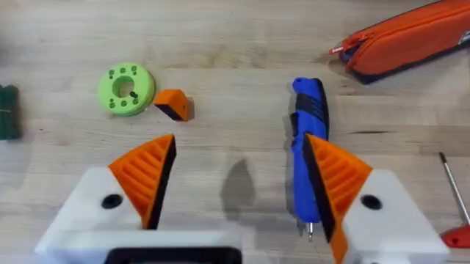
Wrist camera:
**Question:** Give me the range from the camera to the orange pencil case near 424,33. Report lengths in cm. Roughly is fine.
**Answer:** 34 centimetres.

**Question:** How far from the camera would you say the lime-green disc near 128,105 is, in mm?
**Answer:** 422 millimetres.

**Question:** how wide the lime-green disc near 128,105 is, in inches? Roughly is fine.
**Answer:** 3 inches.

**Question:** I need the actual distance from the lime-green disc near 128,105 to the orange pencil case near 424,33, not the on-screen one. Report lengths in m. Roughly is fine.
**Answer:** 0.43 metres.

